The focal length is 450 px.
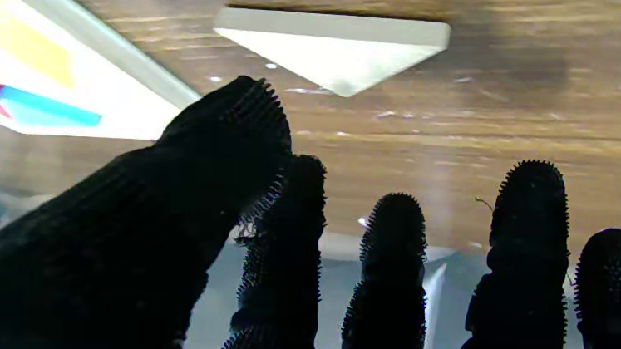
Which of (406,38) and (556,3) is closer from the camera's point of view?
(556,3)

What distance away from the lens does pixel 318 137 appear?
0.772 ft

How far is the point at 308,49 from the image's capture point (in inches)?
5.71

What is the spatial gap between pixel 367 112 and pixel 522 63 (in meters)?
0.07

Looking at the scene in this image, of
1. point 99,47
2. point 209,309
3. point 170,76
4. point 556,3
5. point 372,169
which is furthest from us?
point 209,309

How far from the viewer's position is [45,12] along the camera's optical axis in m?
0.15

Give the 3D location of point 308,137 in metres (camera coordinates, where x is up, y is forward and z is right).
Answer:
(0.019, 0.239, -0.001)

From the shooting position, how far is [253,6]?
0.458 feet

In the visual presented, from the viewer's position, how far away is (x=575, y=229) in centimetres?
27.8

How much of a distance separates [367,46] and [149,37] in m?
0.09

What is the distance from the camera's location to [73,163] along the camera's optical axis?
481mm

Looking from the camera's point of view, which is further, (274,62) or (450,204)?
(450,204)

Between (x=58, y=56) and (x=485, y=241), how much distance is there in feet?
1.07

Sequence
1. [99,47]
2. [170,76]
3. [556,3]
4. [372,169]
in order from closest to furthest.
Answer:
[556,3] → [99,47] → [170,76] → [372,169]

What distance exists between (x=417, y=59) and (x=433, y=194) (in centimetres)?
16.2

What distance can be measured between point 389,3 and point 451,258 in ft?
1.22

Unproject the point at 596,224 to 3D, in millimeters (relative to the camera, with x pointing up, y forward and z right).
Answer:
(-31, 261, 176)

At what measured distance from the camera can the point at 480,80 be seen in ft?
0.47

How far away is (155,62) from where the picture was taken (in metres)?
0.19

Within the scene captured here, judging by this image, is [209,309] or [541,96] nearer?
[541,96]

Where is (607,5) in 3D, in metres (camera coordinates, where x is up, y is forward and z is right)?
(0.041, 0.099, 0.071)

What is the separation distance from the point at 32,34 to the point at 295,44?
105mm

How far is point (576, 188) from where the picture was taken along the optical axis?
21.3 centimetres
